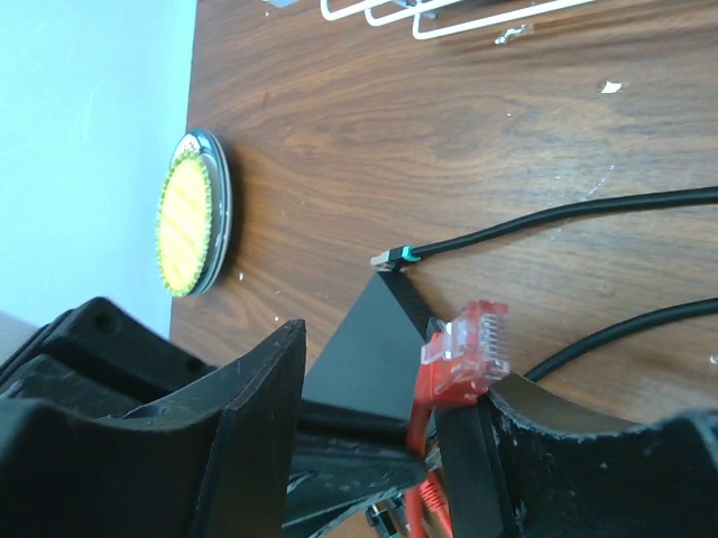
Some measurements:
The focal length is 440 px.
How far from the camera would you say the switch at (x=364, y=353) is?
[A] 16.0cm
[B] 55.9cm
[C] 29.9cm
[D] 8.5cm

[C] 29.9cm

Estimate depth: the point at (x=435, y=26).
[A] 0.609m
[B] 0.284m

[B] 0.284m

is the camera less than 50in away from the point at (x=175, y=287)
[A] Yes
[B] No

[A] Yes

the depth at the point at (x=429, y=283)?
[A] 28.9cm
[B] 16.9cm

[A] 28.9cm

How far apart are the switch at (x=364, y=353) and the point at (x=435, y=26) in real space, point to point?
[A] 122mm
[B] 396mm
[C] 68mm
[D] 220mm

[D] 220mm

